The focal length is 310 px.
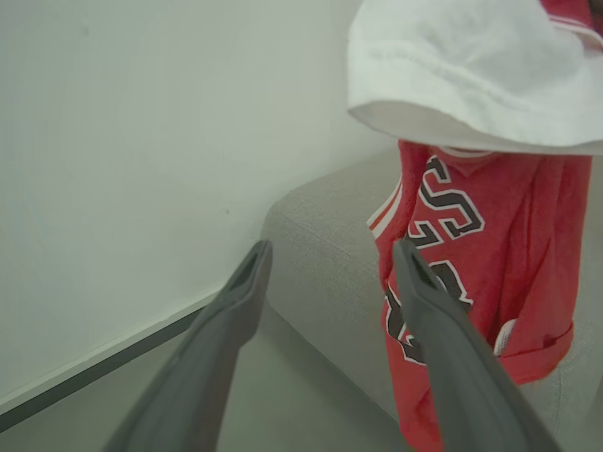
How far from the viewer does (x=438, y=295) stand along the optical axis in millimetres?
84

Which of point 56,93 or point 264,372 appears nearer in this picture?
point 56,93

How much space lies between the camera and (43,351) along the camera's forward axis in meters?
0.554

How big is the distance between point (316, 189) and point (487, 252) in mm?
394

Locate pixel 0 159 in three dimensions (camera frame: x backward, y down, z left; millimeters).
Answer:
(-427, -90, 404)

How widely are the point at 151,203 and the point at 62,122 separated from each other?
18.0 centimetres

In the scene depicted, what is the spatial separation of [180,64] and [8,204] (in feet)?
1.079

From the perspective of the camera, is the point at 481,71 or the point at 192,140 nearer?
the point at 481,71

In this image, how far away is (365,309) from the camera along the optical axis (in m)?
0.413

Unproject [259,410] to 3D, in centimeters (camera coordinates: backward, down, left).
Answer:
(-56.0, 34.9, 7.9)

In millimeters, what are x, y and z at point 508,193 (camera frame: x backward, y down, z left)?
(-175, -21, -128)

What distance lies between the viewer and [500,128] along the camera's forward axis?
0.337ft

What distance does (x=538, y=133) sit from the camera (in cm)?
10.5

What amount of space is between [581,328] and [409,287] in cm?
38.9

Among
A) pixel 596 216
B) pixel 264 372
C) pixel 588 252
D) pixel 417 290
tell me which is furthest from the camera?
pixel 264 372

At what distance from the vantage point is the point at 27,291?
50.5cm

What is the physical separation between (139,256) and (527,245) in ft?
2.048

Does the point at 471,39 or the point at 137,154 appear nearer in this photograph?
the point at 471,39

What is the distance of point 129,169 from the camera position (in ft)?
1.757

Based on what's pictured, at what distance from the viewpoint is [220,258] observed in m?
0.733

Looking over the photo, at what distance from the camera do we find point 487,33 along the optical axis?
0.327 feet

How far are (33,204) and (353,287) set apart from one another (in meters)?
0.488

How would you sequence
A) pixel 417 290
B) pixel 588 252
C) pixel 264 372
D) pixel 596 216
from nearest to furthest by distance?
pixel 417 290 → pixel 588 252 → pixel 596 216 → pixel 264 372
